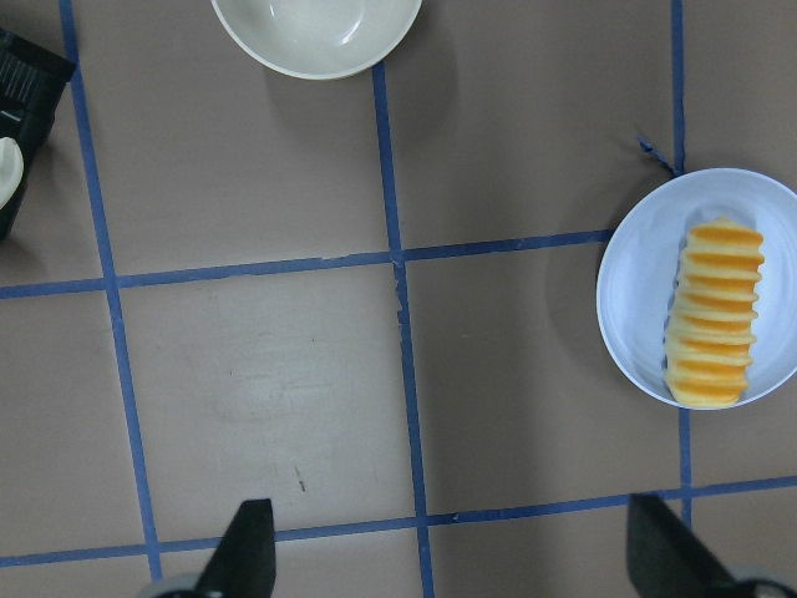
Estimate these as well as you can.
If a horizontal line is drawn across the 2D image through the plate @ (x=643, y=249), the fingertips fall below it.
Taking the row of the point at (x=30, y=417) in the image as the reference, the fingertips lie below it.
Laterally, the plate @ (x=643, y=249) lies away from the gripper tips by 18.9 centimetres to the right.
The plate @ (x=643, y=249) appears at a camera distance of 48.9 centimetres.
